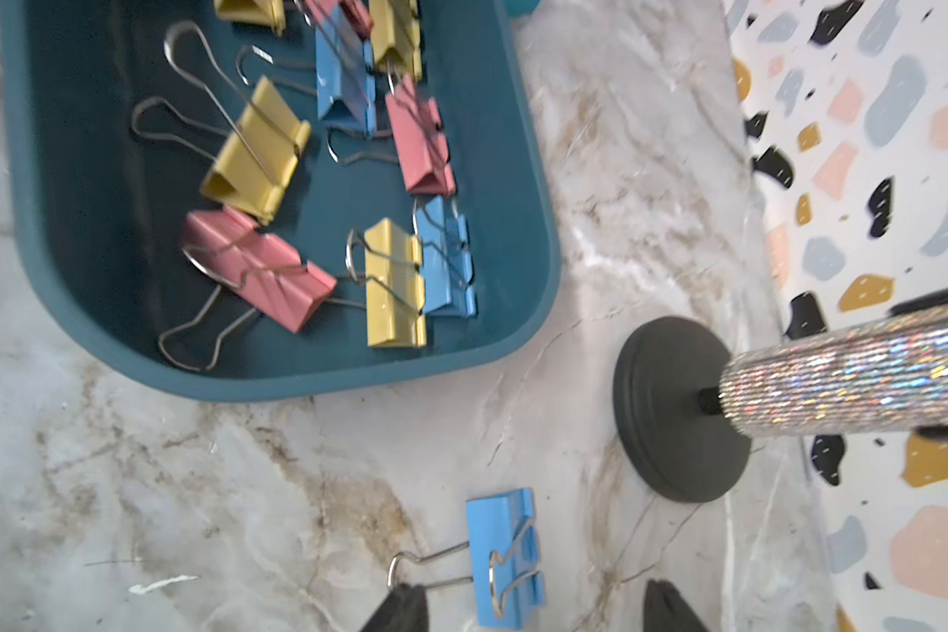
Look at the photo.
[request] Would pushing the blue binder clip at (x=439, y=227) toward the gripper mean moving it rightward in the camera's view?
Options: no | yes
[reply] yes
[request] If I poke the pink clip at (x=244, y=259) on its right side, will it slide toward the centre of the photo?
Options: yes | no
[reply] no
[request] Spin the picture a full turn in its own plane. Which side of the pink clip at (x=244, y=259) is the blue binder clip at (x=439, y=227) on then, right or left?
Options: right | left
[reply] right
